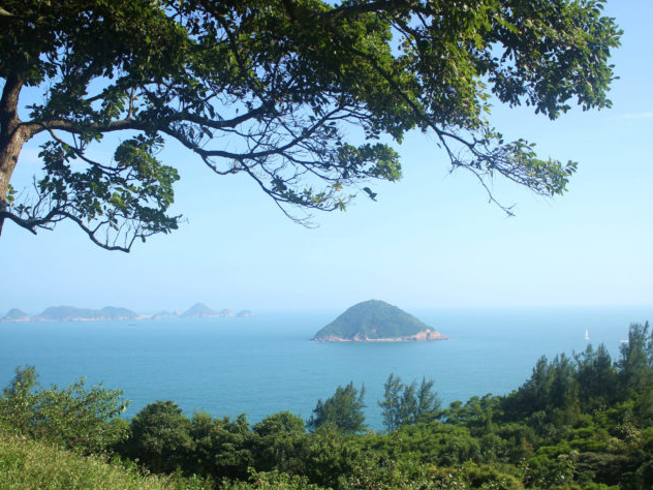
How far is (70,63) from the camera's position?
170 inches

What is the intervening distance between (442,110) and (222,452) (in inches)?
274

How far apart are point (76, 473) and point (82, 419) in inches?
128

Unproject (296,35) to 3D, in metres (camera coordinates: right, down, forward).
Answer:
(-0.24, -1.66, 3.96)

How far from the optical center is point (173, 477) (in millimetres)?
7040

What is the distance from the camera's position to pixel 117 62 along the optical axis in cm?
415

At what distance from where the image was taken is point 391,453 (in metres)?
11.3

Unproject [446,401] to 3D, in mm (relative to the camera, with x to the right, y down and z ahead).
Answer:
(13732, 17819, 55817)

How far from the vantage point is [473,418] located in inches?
872

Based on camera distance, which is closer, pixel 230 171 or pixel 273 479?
pixel 230 171

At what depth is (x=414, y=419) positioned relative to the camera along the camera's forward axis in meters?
35.5

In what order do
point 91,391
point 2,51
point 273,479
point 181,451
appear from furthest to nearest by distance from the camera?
point 181,451, point 91,391, point 273,479, point 2,51

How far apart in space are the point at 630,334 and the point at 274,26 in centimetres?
2769

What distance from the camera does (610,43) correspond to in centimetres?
375

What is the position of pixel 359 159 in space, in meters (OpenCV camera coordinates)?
(0.32, -0.82, 4.77)

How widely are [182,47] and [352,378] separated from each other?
2742 inches

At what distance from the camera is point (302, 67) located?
14.1ft

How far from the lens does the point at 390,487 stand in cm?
492

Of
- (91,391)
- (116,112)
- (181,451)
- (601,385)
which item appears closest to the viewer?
(116,112)

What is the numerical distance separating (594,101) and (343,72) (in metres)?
1.99

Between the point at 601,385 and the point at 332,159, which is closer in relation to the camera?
the point at 332,159

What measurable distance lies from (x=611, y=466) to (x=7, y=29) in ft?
42.5

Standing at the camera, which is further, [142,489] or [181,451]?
[181,451]
